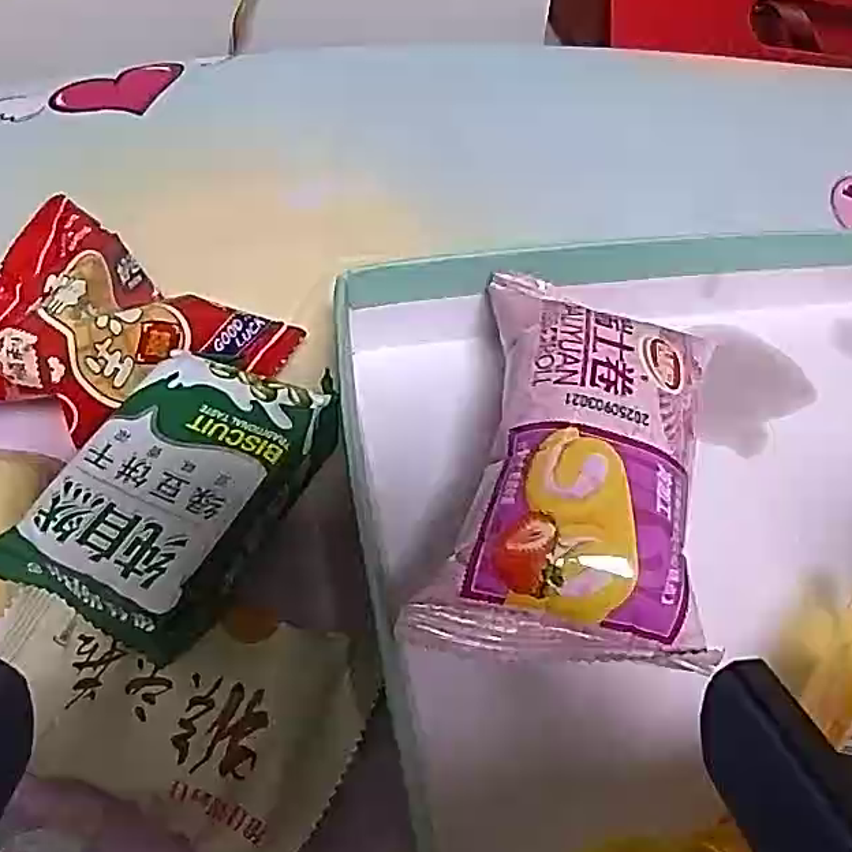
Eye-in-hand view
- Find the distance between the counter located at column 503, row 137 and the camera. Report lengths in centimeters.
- 30.3 centimeters
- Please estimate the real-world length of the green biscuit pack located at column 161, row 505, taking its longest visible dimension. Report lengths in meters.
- 0.067 meters
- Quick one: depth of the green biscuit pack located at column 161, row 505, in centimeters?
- 16.6 centimeters
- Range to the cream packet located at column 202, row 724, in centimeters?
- 16.2 centimeters
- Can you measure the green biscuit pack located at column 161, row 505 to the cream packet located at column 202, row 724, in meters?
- 0.045 meters
